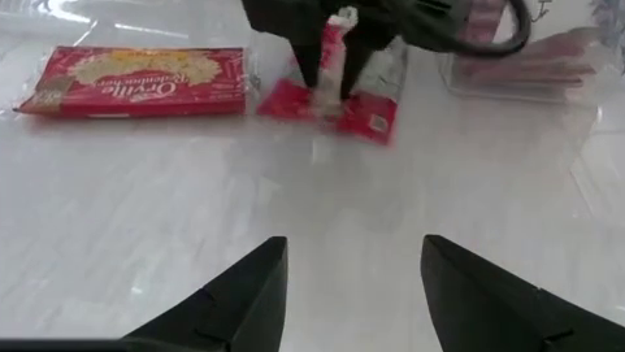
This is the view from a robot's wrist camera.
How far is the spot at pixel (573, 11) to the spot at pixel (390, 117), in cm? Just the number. 16
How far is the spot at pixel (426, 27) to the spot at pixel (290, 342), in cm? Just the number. 19
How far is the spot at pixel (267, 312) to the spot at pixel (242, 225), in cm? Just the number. 17
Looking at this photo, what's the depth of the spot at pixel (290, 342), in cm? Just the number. 20
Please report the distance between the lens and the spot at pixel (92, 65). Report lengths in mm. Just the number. 341
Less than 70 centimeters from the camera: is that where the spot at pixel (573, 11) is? Yes
